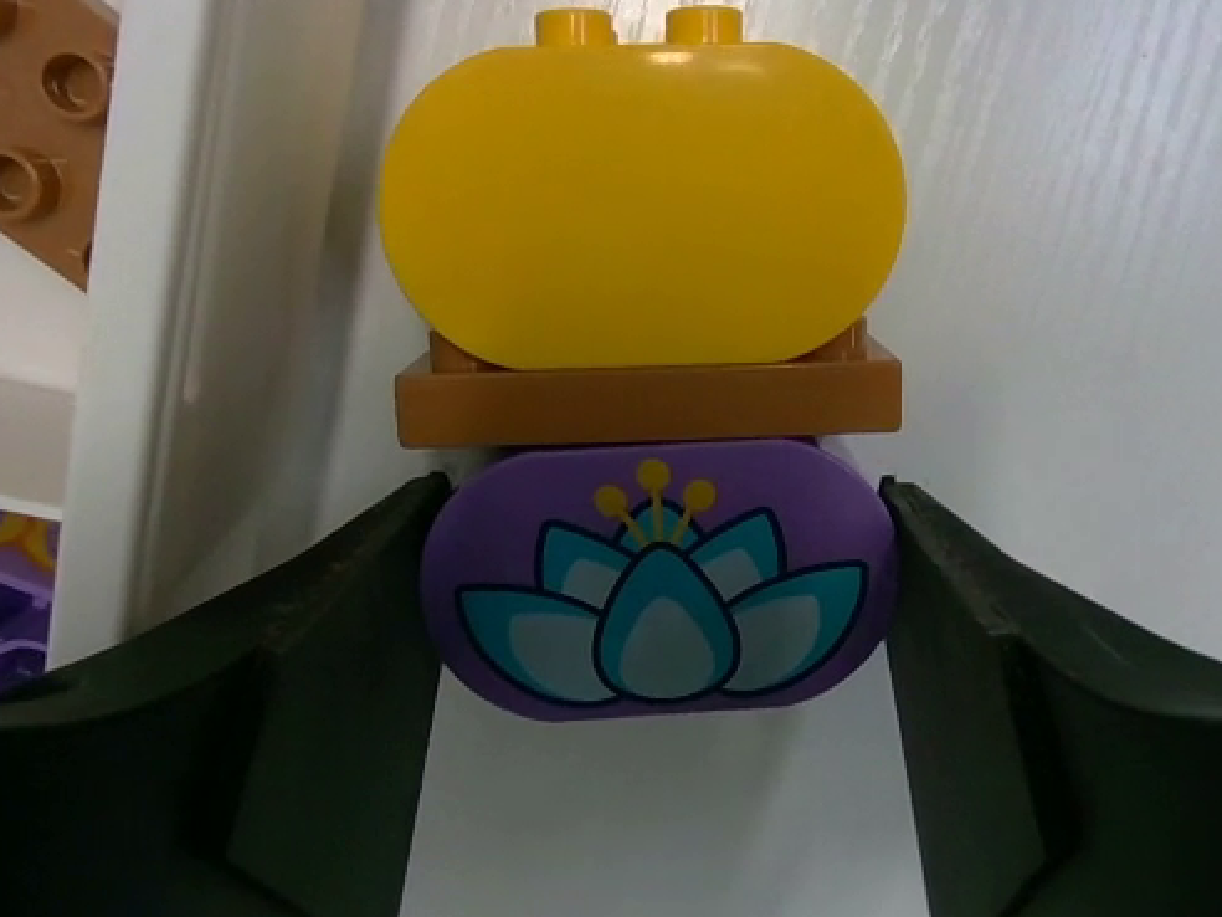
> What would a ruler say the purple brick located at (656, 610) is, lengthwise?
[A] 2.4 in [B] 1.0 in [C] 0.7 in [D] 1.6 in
[A]
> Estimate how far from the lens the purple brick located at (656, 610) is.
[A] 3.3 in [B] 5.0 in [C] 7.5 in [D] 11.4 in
[B]
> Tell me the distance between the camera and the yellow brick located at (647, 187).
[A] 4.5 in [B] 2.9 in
[A]
